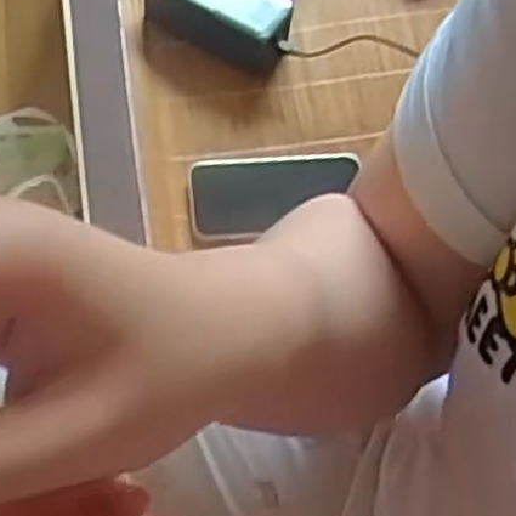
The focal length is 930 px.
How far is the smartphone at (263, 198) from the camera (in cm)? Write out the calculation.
Edge pixels: (187, 193), (352, 181)
Physical span across the view ≈ 13.9 cm
Span in the image = √((352 - 187)² + (193 - 181)²) = 165 px
Distance = focal length · physical span / span in the image = 930 · 13.9 / 165 = 78.3 cm
